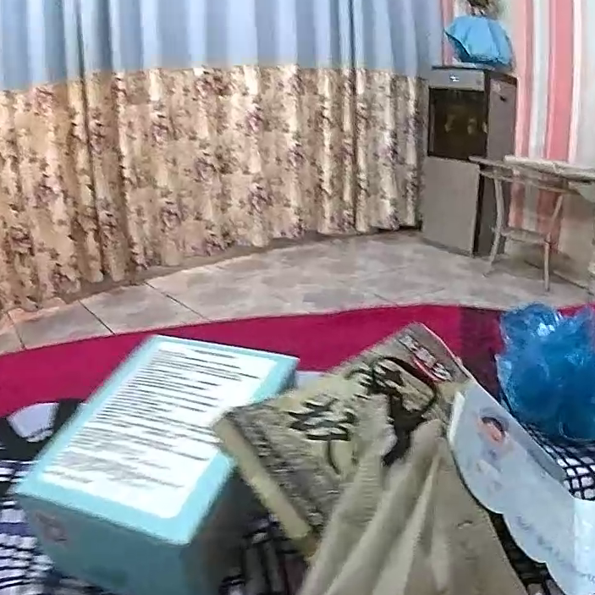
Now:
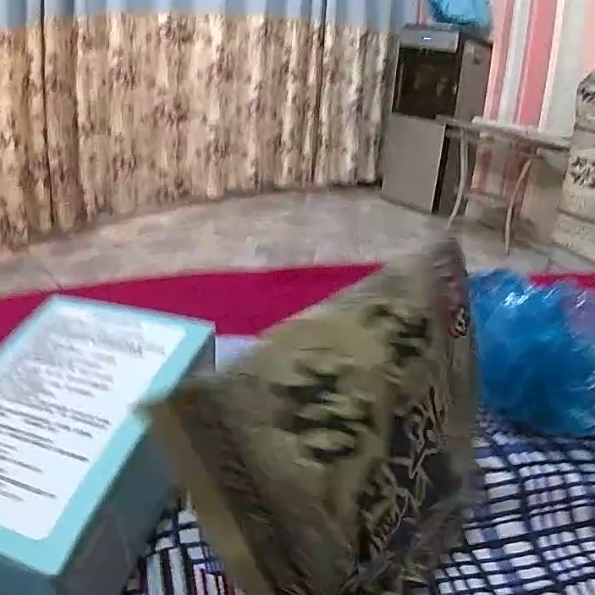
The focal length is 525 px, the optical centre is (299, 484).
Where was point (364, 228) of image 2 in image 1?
[407, 272]
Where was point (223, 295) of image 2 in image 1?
[293, 336]
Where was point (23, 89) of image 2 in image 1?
[68, 143]
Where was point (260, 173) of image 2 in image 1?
[303, 222]
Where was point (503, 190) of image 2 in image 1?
[539, 227]
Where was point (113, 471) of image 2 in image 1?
[227, 469]
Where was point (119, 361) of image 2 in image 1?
[221, 386]
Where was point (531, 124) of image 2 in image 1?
[560, 159]
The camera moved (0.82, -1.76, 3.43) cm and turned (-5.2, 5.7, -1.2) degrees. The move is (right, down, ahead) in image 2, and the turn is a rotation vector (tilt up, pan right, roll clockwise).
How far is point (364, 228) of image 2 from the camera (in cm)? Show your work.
Same point in image 1: (407, 272)
Lens distortion: too large to triangulate
Depth by eye: about 202.3 cm
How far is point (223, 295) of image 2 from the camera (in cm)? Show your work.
Same point in image 1: (293, 336)
Lens distortion: too large to triangulate
Depth by eye: about 25.9 cm
